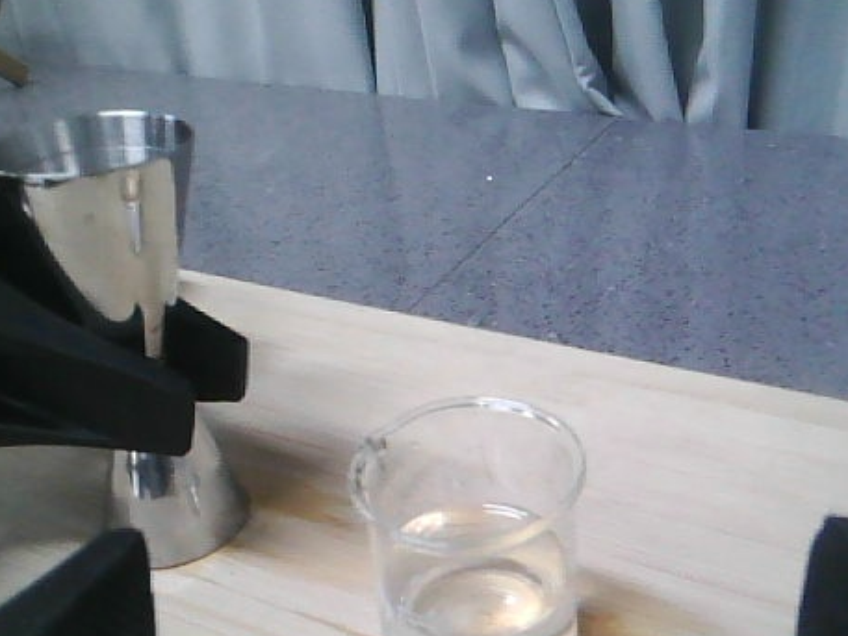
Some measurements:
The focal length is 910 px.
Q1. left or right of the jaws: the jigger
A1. Left, that's it.

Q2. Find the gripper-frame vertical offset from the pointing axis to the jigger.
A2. That's 0.035 meters up, gripper frame.

